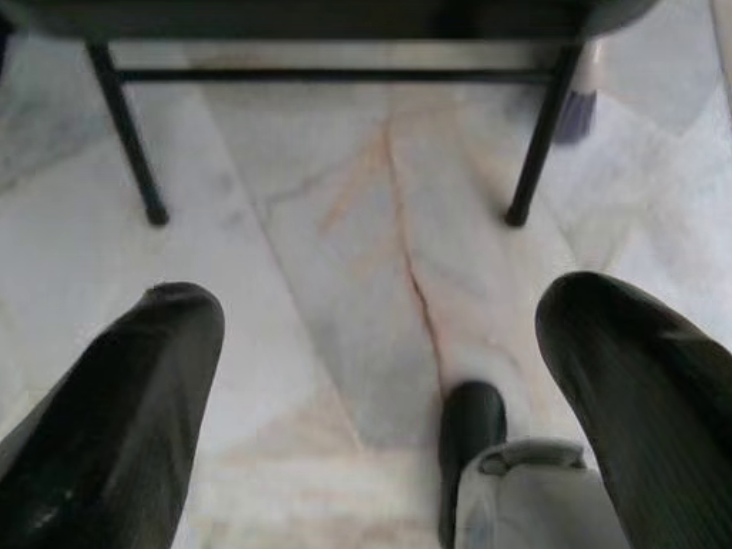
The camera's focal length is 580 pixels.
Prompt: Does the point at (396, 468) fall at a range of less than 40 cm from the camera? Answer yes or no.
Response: no

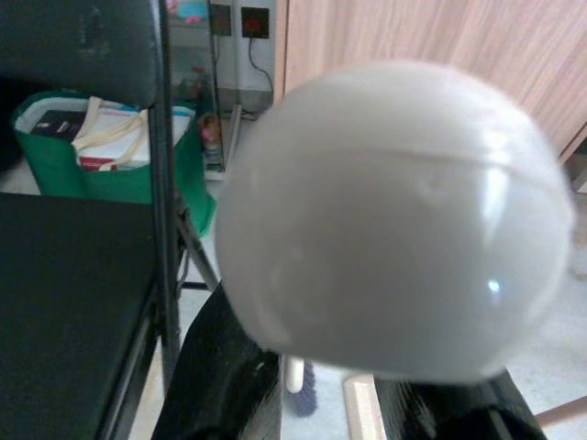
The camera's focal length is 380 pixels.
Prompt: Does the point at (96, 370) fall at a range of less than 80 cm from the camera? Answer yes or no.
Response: yes

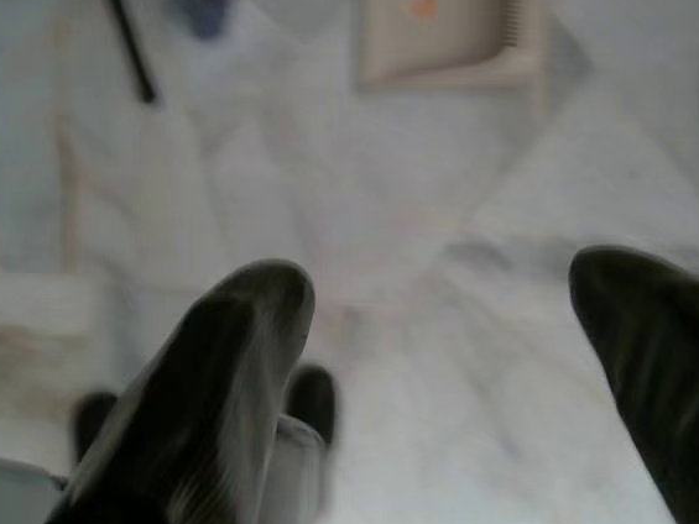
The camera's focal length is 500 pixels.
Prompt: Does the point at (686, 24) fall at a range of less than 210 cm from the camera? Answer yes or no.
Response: yes

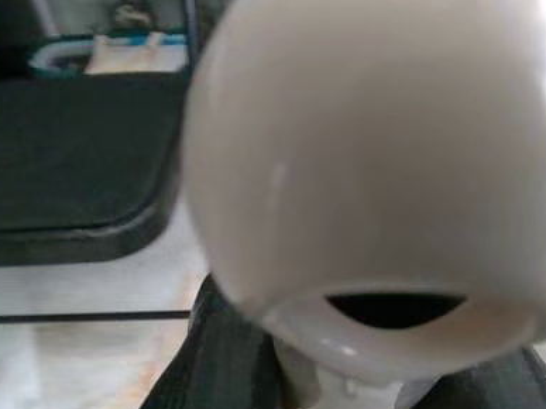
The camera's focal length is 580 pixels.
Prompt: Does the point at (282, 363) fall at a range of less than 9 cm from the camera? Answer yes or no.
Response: yes

